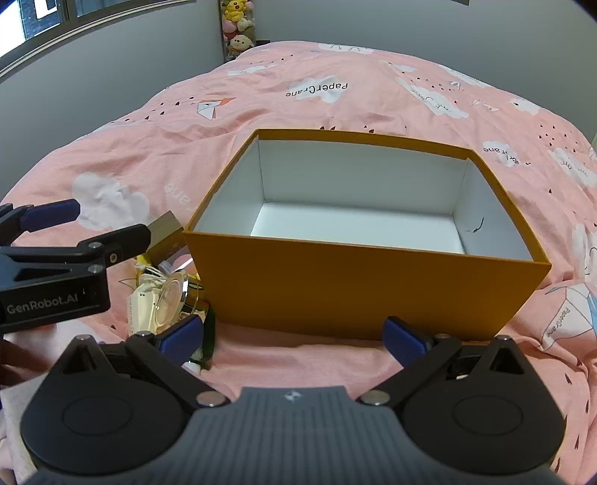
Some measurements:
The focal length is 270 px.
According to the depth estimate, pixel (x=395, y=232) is 362 millimetres from the camera.
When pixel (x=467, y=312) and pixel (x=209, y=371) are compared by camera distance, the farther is pixel (x=209, y=371).
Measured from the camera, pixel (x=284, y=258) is 194 millimetres away.
